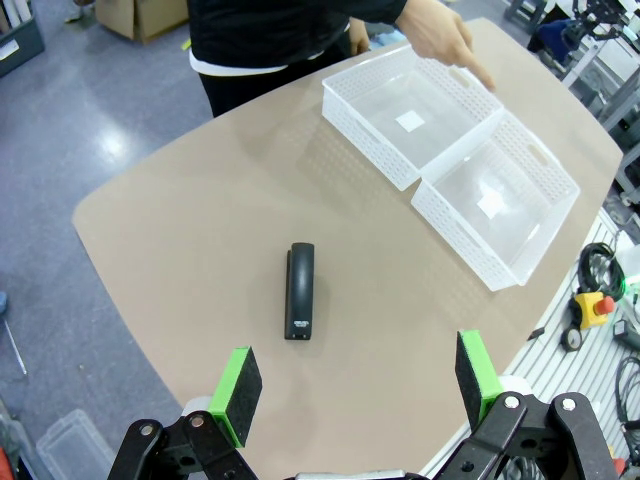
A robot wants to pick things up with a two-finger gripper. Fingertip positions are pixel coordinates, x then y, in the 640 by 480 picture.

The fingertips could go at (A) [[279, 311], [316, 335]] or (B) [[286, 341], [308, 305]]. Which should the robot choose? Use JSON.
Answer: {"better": "A", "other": "finger_hits_object"}

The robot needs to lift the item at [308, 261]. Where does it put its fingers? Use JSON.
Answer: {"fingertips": [[279, 292], [317, 295]]}

